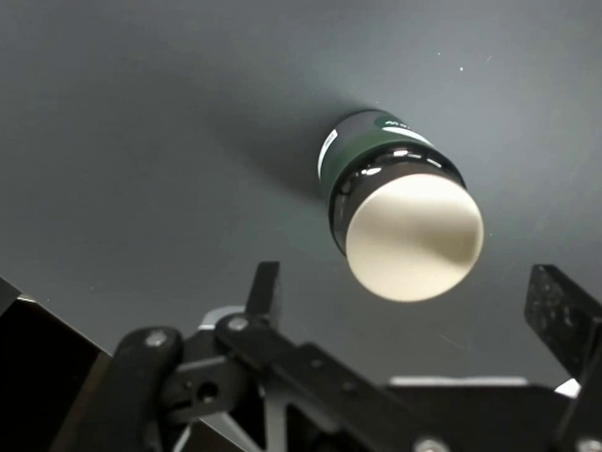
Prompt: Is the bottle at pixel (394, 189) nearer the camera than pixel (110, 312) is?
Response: yep

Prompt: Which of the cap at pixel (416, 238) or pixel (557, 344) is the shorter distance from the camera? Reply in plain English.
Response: That would be pixel (557, 344).

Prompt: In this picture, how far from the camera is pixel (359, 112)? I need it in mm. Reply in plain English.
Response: 274 mm, roughly.

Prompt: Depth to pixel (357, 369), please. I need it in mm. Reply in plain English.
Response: About 353 mm from the camera.

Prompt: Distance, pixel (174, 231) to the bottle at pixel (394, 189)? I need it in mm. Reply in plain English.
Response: About 176 mm.

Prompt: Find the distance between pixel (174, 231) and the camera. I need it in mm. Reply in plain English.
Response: Approximately 301 mm.

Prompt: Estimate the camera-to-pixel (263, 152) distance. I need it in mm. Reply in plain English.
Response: That's 281 mm.

